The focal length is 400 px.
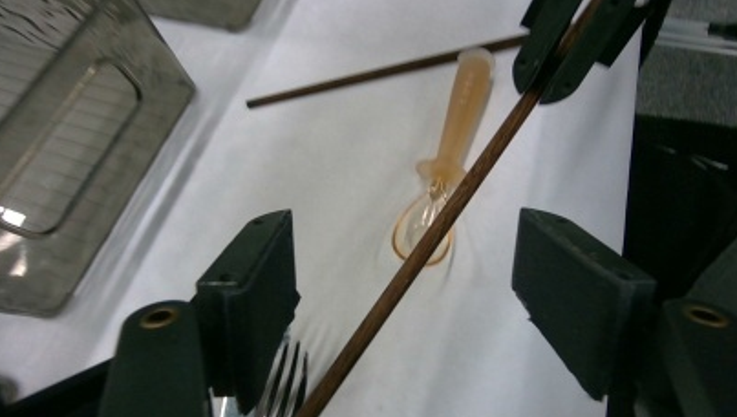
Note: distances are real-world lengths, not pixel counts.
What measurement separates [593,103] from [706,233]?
11.3 cm

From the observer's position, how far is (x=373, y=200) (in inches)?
8.14

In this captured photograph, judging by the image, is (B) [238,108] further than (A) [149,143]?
Yes

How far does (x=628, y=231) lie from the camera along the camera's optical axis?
24.6 cm

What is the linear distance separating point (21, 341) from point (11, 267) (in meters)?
0.052

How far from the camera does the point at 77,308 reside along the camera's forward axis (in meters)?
0.198

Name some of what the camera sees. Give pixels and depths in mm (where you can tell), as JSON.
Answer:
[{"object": "spoon", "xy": [448, 149], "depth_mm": 205}, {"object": "stick", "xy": [445, 216]}, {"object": "metal fork", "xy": [282, 388], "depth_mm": 174}]

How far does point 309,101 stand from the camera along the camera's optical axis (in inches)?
9.28

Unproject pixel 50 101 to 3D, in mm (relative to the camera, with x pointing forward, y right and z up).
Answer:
(161, -128, 43)

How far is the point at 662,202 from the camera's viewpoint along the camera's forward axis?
0.251 metres

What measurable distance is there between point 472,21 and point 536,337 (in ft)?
0.629

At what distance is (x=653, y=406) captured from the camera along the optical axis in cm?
6.2

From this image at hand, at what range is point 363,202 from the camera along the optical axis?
0.207 metres

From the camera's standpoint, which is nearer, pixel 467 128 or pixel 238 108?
pixel 467 128

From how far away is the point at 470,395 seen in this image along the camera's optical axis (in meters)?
0.167

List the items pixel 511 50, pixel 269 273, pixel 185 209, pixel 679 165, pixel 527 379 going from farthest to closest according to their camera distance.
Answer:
pixel 679 165 > pixel 511 50 > pixel 185 209 > pixel 527 379 > pixel 269 273

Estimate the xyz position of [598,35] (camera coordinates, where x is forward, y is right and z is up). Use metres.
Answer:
(0.119, 0.070, 0.053)

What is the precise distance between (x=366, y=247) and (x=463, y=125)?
3.20 inches
